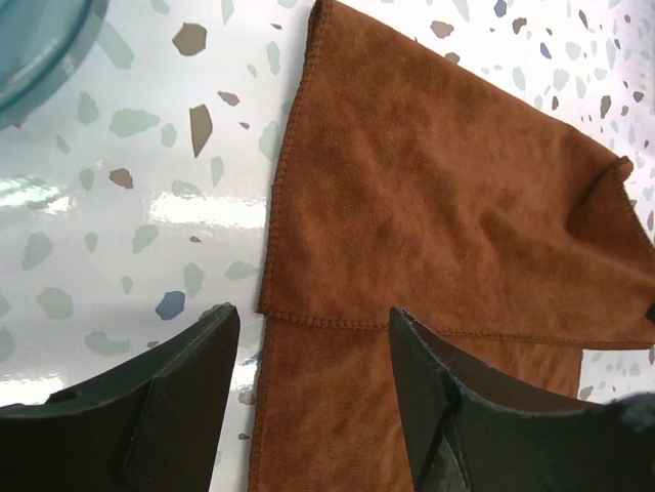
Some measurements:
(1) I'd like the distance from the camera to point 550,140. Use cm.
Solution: Maybe 31.3 cm.
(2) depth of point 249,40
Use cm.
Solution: Its depth is about 21.5 cm.
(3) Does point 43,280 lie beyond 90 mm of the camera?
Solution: yes
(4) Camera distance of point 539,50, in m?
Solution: It's about 0.323 m away.
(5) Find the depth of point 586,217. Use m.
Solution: Roughly 0.325 m from the viewpoint.
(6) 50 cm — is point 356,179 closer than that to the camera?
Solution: yes
